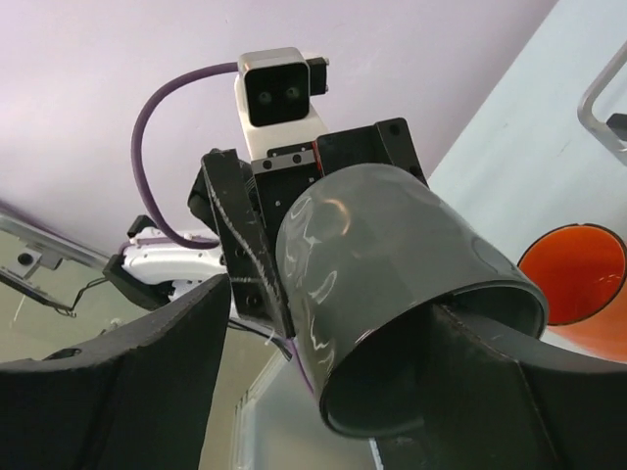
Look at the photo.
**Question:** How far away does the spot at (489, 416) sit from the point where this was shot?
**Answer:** 7.0 cm.

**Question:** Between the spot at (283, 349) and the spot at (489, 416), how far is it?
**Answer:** 83.5 cm.

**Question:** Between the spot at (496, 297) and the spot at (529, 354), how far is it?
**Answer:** 7.8 cm.

